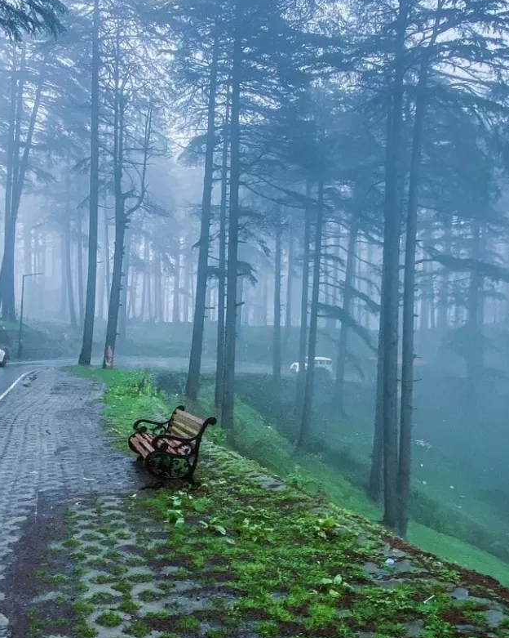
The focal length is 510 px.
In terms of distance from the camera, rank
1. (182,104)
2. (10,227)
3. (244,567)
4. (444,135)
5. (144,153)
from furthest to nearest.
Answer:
(10,227) → (144,153) → (182,104) → (444,135) → (244,567)

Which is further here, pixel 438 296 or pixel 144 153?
pixel 438 296

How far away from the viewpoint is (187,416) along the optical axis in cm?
863

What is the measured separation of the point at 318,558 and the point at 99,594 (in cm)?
215

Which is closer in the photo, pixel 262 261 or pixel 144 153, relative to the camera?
pixel 144 153

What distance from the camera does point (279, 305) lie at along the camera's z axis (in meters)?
31.0

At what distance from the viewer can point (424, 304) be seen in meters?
61.4

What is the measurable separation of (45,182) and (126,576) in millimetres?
46641

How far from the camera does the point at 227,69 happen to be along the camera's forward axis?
18.1 meters

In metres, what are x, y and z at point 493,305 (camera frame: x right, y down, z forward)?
(29.14, -1.97, 70.62)

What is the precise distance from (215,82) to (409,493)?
55.2ft

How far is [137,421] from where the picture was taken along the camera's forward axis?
28.3ft

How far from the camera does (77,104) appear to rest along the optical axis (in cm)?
2764

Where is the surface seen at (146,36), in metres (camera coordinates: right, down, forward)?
(-5.36, -13.72, 23.49)

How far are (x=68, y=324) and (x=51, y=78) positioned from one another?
2398 centimetres

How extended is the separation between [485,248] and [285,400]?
2258 centimetres

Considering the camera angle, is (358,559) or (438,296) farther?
(438,296)

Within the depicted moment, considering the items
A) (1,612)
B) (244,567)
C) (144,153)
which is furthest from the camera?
(144,153)

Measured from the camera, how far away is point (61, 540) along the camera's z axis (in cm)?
530

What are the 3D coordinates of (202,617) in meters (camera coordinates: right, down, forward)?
(-0.45, 2.32, 4.04)

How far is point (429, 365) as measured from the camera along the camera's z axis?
48392mm

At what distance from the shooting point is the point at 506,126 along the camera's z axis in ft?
51.1

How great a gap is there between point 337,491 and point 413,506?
3.73m
